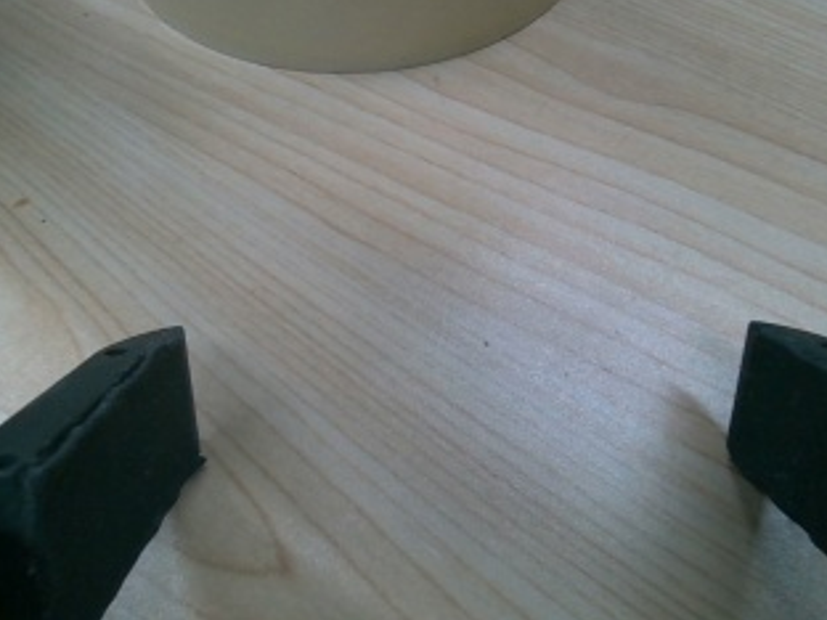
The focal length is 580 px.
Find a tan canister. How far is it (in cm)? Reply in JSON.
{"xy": [332, 30], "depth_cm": 13.0}
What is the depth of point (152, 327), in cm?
10.8
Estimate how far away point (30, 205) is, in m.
0.12
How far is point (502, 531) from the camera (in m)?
0.09
